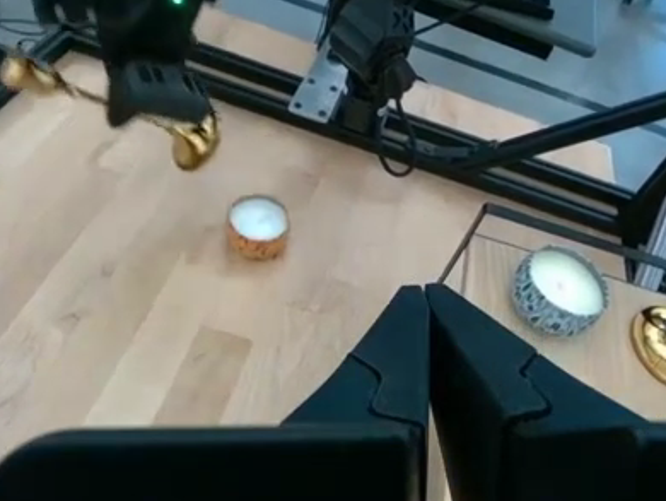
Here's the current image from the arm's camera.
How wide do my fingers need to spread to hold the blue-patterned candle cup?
About 0.059 meters, judging by the image.

